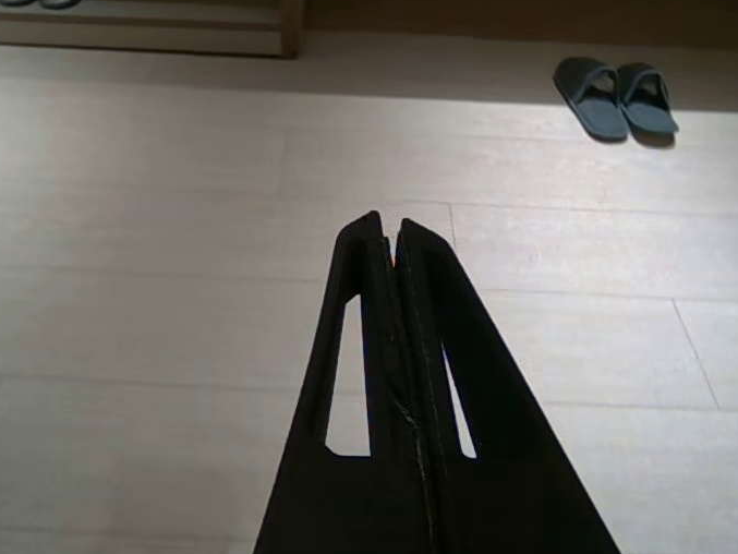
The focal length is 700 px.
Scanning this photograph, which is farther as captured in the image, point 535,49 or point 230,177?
point 535,49

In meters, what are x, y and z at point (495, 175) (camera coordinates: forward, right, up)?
(1.244, 0.220, 0.180)

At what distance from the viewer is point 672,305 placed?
3.446 feet

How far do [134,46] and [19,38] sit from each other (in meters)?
0.240

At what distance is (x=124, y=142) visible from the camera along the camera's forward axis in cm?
122.9

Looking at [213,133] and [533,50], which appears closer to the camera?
[213,133]

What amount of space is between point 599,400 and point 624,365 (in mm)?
74

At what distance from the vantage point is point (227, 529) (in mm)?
760

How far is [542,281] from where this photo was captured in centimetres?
106.8

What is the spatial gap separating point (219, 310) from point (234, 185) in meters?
0.277

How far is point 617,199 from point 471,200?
25.3 centimetres

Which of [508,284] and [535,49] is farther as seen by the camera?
[535,49]

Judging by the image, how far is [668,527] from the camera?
0.808 metres

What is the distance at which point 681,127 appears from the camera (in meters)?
1.392

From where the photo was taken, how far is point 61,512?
756 mm

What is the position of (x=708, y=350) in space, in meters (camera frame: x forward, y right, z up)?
(0.995, 0.468, -0.101)

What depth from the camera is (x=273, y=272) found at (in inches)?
40.74

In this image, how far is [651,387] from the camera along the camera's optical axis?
0.944m

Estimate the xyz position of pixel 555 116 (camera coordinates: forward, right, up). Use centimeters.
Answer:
(138.8, 36.2, 31.6)

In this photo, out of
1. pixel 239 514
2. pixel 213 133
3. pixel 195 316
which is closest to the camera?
pixel 239 514

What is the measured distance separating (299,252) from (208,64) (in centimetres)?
58.8

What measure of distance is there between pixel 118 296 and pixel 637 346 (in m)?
0.727

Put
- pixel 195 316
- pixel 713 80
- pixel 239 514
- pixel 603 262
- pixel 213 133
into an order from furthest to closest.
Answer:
1. pixel 713 80
2. pixel 213 133
3. pixel 603 262
4. pixel 195 316
5. pixel 239 514
